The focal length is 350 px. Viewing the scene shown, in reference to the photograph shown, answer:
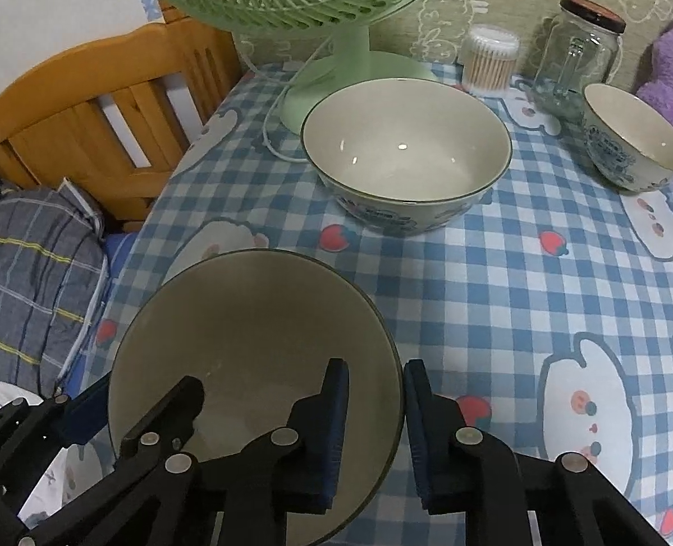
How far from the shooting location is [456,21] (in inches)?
12.01

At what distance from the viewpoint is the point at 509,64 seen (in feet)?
0.907

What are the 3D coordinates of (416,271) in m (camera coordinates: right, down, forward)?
(0.052, -0.001, 0.219)

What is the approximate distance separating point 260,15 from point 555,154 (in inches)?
10.93

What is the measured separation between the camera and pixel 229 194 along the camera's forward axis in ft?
0.888

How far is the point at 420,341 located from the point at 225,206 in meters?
0.180

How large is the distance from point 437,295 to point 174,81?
1.589ft

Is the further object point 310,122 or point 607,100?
point 607,100

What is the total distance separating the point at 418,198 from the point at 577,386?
0.531 ft

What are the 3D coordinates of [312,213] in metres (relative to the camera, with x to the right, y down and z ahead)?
(-0.018, -0.044, 0.250)

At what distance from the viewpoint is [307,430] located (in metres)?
0.082

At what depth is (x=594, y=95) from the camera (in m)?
0.222

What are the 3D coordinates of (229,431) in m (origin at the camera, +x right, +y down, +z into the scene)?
(-0.055, 0.078, 0.154)

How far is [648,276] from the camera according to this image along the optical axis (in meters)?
0.194

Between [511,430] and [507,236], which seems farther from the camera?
[507,236]

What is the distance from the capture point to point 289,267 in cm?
14.9

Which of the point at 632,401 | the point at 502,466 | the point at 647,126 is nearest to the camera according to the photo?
the point at 502,466

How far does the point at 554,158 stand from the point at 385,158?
16.9cm

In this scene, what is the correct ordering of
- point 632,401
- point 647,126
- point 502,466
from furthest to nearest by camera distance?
point 647,126
point 632,401
point 502,466

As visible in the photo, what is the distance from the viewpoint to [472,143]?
206 millimetres

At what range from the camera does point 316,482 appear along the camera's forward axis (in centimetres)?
6.5

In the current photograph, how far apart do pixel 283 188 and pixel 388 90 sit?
110mm

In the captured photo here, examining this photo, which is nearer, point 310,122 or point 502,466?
point 502,466
